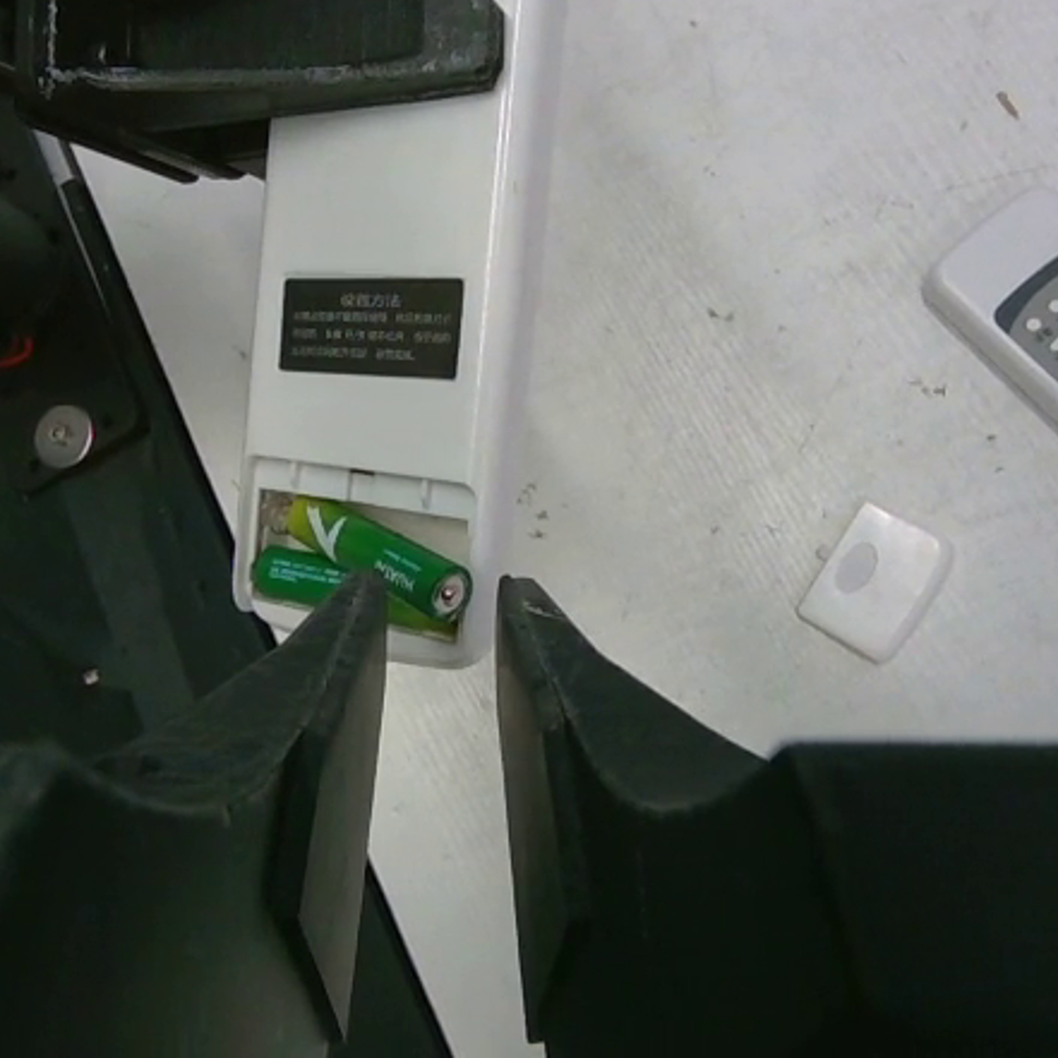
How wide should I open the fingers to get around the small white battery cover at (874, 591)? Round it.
3cm

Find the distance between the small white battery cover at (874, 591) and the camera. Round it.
33cm

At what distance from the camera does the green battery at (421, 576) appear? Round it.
16cm

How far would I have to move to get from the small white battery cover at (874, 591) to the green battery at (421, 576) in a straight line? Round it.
22cm

